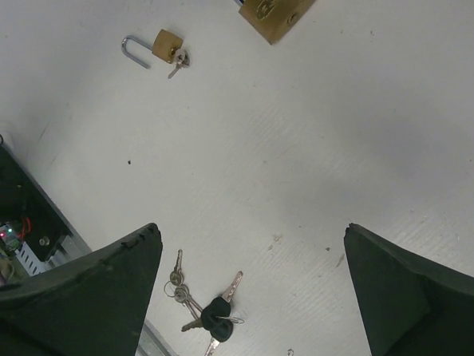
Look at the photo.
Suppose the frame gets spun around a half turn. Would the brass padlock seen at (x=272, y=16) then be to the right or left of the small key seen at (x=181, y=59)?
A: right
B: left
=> B
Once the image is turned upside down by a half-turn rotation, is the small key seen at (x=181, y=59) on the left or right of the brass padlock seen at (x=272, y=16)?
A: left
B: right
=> B
